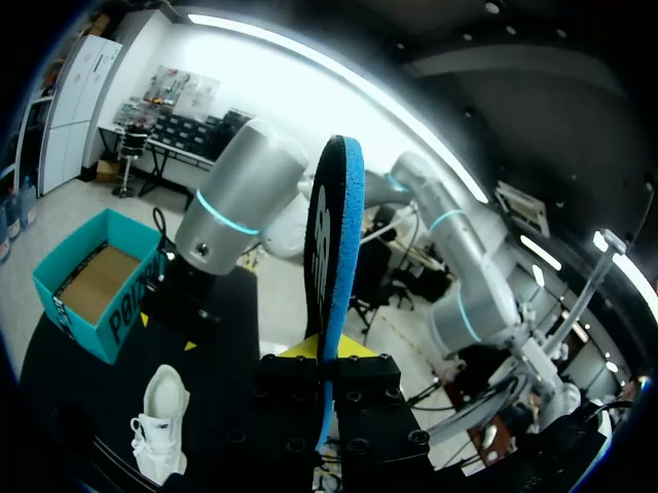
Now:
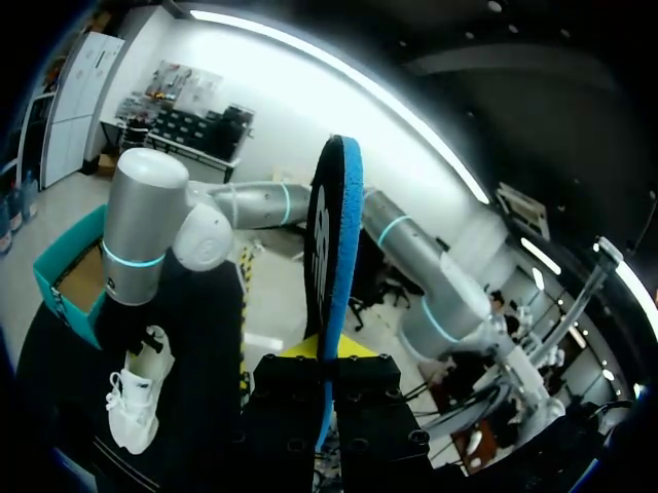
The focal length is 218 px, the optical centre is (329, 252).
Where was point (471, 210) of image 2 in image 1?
[470, 209]
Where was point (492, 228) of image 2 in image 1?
[492, 227]
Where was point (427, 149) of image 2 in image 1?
[425, 150]
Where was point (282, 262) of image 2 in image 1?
[285, 267]
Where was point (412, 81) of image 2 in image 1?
[410, 83]
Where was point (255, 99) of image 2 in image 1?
[254, 103]
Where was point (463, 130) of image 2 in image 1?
[460, 131]
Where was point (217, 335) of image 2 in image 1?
[234, 343]
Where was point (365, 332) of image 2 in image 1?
[370, 334]
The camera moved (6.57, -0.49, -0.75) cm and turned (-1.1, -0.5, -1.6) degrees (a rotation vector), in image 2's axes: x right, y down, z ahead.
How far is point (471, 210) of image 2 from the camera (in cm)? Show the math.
Match in image 1: (470, 209)
Lens distortion: too large to triangulate
Depth by eye ≈ 394.1 cm
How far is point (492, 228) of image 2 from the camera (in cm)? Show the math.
Match in image 1: (492, 227)
Lens distortion: too large to triangulate
Depth by eye ≈ 400.7 cm
